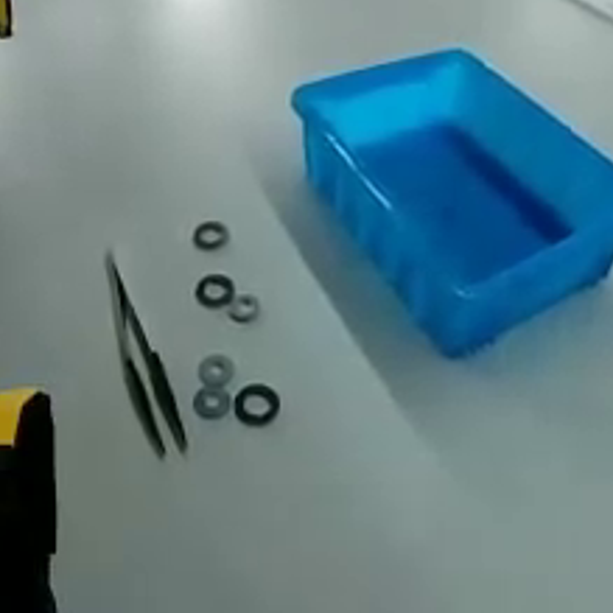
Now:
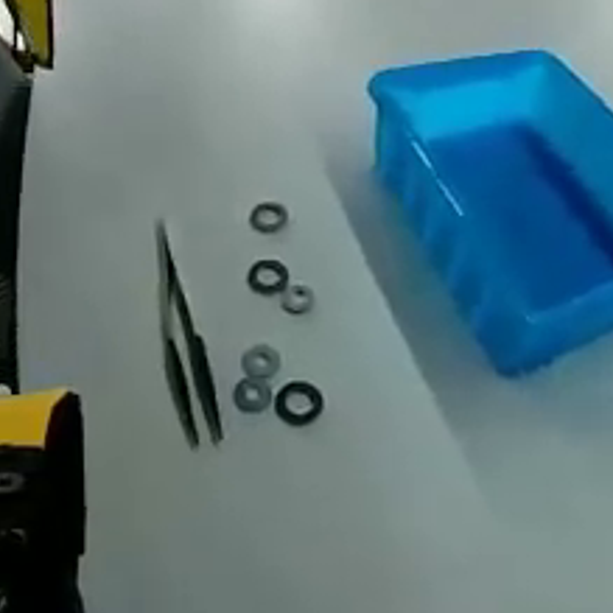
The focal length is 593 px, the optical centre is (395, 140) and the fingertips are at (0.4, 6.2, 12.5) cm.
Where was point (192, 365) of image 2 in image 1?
[151, 381]
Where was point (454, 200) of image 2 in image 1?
[382, 195]
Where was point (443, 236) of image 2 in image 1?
[377, 232]
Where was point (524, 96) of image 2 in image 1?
[446, 96]
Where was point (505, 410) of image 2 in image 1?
[453, 389]
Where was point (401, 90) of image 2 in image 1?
[323, 101]
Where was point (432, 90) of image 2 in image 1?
[353, 98]
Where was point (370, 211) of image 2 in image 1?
[306, 219]
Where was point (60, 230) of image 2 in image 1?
[15, 270]
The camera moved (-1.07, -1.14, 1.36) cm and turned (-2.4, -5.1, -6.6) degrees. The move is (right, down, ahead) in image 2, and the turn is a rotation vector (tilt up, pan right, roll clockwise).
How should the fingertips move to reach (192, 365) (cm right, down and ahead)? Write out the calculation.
In image 1: (151, 381)
Lens distortion: too large to triangulate
Depth by eye ≈ 22.7 cm
Right of the camera ≈ -8.5 cm
Down from the camera ≈ 9.5 cm
Offset = (right, down, depth) - fingertips = (-8.5, 9.5, 22.7) - (0.4, 6.2, 12.5) = (-8.9, 3.3, 10.2) cm
Between the fingers? no
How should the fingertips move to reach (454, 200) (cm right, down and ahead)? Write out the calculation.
In image 1: (382, 195)
Lens distortion: small
Without the rotation = (382, 195) rotated by (2.4, 5.1, 6.6) degrees = (430, 171)
Parallax in y = 171 - 200 = -29 px
Pixels from centre = 171 - 140 = 31 px
Depth = (focal length * move down - pixels from centre * move ahead) / parallax = (593 * (-1.14) - 31 * 1.36) / (-29) = (-676.02 - 42.16) / (-29) = -718.18 / (-29) = 24.8 cm
Right of the camera = (x - centre x) * depth / focal length = (454 - 395) * 24.8 / 593 = 2.5 cm
Down from the camera = (y - centre y) * depth / focal length = (200 - 140) * 24.8 / 593 = 2.5 cm
Offset = (right, down, depth) - fingertips = (2.5, 2.5, 24.8) - (0.4, 6.2, 12.5) = (2.1, -3.7, 12.3) cm
Between the fingers? no
